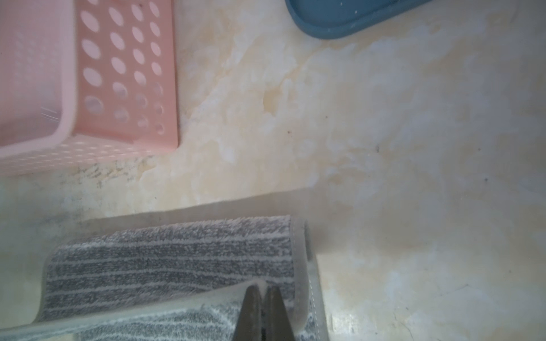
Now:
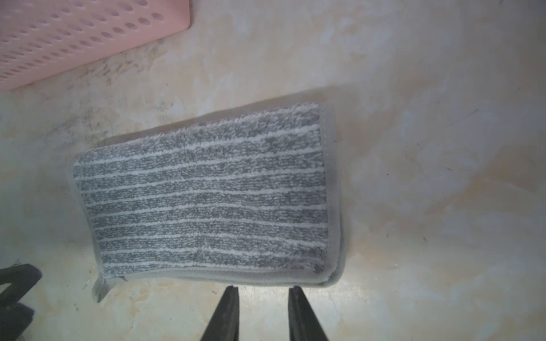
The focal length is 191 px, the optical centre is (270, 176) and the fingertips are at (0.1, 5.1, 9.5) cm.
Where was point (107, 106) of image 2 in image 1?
[97, 208]
